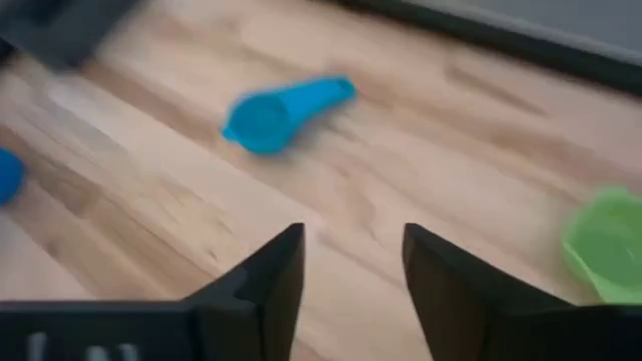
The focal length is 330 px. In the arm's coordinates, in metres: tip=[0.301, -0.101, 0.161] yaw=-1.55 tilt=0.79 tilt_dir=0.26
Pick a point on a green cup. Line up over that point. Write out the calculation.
Green cup: at (603, 235)
Where the gripper would land: (389, 288)
Gap right in the image ≈ 0.161 m
Gap up in the image ≈ 0.036 m
Image right, in the arm's axes = (cos(yaw), sin(yaw)) = (cos(-1.55), sin(-1.55)) = (0.021, -1.000)
Image up, in the arm's axes = (-sin(yaw), cos(yaw)) = (1.000, 0.021)
Move = gap right × image right + gap up × image up = 0.161 × (0.021, -1.000) + 0.036 × (1.000, 0.021) = (0.039, -0.160) m
Goal = tip + move = (0.301, -0.101) + (0.039, -0.160) = (0.340, -0.261) m
Length of the move = √(0.039² + (-0.160)²) = 0.165 m
Already lined up (within 0.02 m)? 0.165 ≥ 0.02, so no
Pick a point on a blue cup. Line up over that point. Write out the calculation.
Blue cup: at (273, 111)
Where the gripper would land: (389, 288)
Gap right in the image ≈ -0.099 m
Gap up in the image ≈ 0.166 m
Image right, in the arm's axes = (cos(yaw), sin(yaw)) = (cos(-1.55), sin(-1.55)) = (0.021, -1.000)
Image up, in the arm's axes = (-sin(yaw), cos(yaw)) = (1.000, 0.021)
Move = gap right × image right + gap up × image up = -0.099 × (0.021, -1.000) + 0.166 × (1.000, 0.021) = (0.164, 0.102) m
Goal = tip + move = (0.301, -0.101) + (0.164, 0.102) = (0.465, 0.001) m
Length of the move = √(0.164² + 0.102²) = 0.193 m
Already lined up (within 0.02 m)? 0.193 ≥ 0.02, so no
